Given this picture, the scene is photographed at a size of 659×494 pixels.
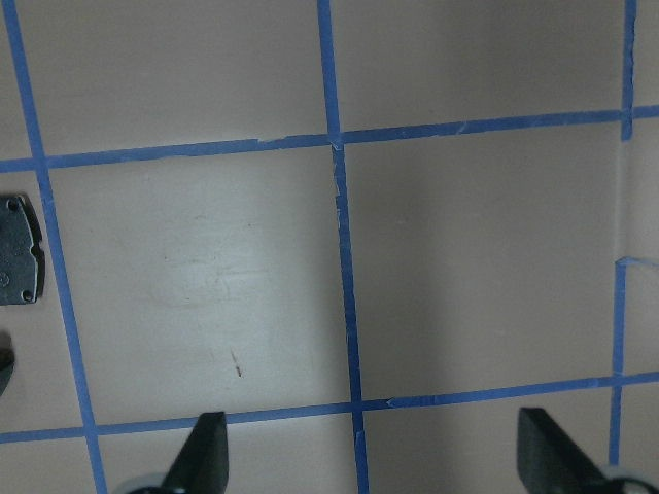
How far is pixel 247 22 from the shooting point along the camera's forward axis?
372 millimetres

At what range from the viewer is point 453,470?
0.452 m

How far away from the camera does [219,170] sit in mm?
392

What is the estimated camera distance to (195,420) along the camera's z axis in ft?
1.419

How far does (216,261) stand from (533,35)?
318mm

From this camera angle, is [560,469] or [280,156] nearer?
[560,469]

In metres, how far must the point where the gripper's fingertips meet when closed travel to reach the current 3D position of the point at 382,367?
0.276

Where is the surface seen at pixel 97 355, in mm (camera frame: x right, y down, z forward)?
(-206, 94, 418)

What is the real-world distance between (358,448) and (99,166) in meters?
0.336

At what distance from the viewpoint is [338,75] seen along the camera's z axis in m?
0.382

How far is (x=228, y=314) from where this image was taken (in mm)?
416

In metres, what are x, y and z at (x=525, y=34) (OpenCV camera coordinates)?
(0.154, -0.171, 0.381)

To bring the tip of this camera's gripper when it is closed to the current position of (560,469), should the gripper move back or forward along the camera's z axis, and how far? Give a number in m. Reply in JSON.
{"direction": "back", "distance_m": 0.043}

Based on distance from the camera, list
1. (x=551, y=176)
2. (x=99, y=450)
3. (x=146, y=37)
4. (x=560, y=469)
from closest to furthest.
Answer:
(x=560, y=469) → (x=146, y=37) → (x=551, y=176) → (x=99, y=450)

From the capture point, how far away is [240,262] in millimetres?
407

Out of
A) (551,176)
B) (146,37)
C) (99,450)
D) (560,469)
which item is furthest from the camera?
(99,450)

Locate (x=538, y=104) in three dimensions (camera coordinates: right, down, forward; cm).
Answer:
(16.9, -11.9, 39.1)

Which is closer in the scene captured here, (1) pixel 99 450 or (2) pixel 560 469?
(2) pixel 560 469

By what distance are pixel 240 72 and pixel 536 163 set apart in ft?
0.835

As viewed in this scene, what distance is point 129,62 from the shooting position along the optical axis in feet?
1.228

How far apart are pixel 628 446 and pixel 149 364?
0.453 m

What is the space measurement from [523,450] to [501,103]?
31.8 centimetres

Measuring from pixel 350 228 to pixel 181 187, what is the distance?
14.4cm

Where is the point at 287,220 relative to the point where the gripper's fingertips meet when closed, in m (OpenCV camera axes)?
(-0.050, -0.081, 0.242)

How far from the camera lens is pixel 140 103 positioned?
0.380 metres

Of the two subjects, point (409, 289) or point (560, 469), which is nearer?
point (560, 469)

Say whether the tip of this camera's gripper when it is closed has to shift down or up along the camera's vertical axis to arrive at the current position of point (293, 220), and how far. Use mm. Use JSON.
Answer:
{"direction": "up", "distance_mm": 81}
